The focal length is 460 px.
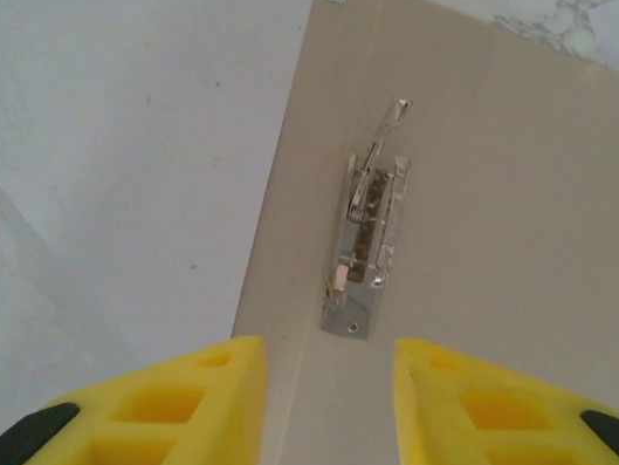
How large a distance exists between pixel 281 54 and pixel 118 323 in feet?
0.554

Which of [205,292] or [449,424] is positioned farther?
[205,292]

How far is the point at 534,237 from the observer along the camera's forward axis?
0.278 metres

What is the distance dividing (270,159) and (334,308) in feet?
0.292

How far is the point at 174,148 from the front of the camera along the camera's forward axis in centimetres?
24.5

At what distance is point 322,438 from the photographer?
0.253 meters

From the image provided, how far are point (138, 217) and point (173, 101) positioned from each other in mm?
65

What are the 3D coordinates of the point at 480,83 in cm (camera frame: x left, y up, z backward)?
(-10.6, 9.2, -27.5)

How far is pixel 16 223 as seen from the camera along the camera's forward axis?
0.233 m

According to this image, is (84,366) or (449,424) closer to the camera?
(449,424)

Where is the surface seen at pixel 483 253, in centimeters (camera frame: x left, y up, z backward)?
(-10.5, -1.3, -27.2)

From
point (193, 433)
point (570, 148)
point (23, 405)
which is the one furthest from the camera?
point (570, 148)

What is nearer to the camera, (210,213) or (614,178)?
(210,213)

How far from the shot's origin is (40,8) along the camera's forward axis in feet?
0.778

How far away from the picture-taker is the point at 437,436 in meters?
0.063

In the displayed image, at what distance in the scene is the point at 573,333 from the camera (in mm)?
281

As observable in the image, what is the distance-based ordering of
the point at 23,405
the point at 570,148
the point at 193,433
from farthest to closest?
the point at 570,148 > the point at 23,405 > the point at 193,433

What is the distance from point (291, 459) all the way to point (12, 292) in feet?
0.549

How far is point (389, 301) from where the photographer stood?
0.261 m

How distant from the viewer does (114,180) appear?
24.0 centimetres

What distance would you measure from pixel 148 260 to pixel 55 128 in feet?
0.270

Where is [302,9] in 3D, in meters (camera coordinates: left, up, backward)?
(0.004, 0.128, -0.258)

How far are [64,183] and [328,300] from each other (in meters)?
0.150
